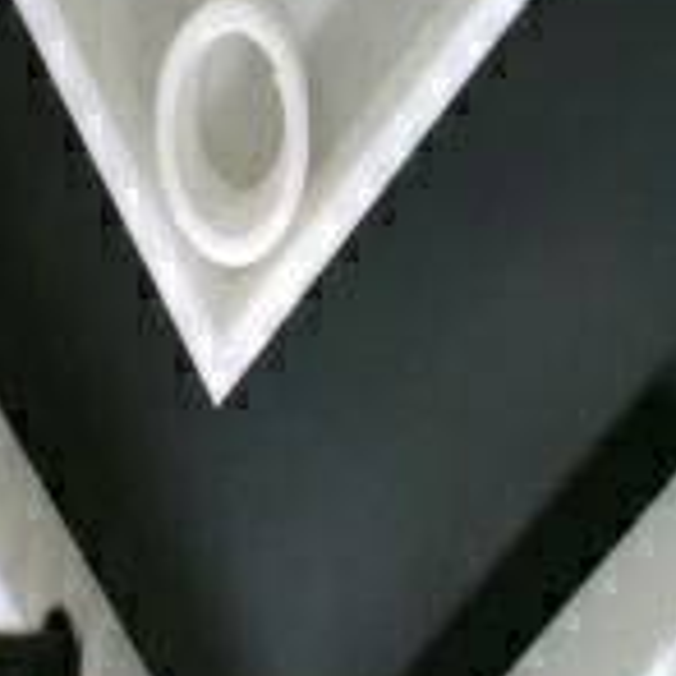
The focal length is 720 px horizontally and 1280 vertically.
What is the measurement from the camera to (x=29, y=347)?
0.632 ft

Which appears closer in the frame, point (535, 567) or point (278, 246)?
point (278, 246)

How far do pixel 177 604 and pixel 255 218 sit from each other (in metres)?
0.077

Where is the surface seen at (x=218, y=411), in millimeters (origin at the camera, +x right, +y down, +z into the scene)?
(-33, 11, 199)

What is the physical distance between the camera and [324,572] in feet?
0.688

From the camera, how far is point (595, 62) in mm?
186

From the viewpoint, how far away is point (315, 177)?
18.2cm

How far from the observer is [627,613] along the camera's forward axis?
0.652 ft

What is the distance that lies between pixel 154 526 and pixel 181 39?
0.083m

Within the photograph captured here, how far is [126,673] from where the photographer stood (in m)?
0.193

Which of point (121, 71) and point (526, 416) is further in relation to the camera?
point (526, 416)

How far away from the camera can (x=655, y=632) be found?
19.1 centimetres

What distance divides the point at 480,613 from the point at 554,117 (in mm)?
83

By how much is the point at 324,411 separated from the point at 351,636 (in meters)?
0.041

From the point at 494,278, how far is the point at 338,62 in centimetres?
5.4

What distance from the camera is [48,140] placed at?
18.3 centimetres

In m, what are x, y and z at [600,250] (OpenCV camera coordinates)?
(0.070, -0.013, 0.196)

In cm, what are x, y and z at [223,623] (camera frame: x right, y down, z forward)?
(-3.3, 4.6, 21.1)

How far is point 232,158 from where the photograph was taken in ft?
0.609

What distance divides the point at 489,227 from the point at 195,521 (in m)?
0.093
